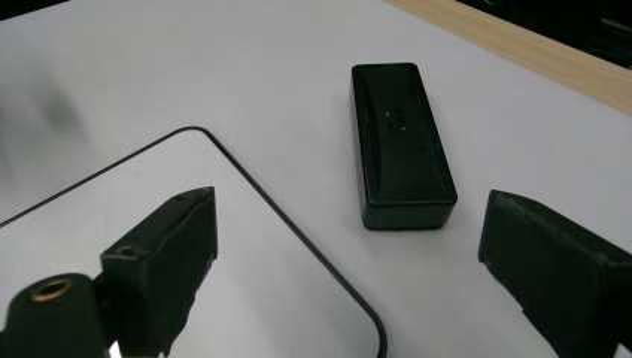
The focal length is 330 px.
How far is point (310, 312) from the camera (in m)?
0.162
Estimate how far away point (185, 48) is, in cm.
31.8
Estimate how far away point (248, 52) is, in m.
0.307
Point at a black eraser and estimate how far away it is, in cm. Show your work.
Location: (404, 176)
Opposite edges: (356, 150), (439, 142)
Size in pixels = √((439 - 356)² + (150 - 142)²) = 83 px
Physical size ≈ 4.9 cm
Distance = focal length × physical size / size in pixels = 330 × 4.9 / 83 = 19.5 cm
